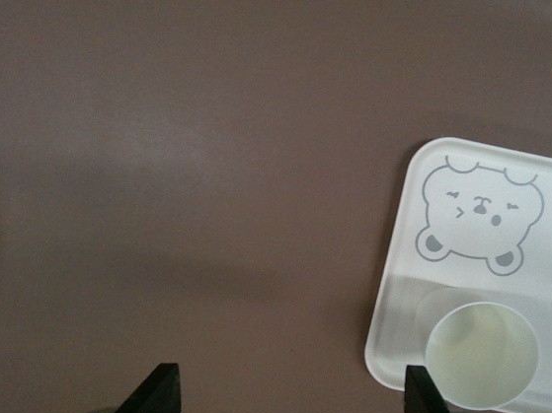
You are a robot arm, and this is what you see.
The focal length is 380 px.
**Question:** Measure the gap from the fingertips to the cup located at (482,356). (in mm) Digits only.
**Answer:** 238

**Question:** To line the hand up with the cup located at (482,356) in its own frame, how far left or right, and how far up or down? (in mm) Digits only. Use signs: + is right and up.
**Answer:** (158, -56)

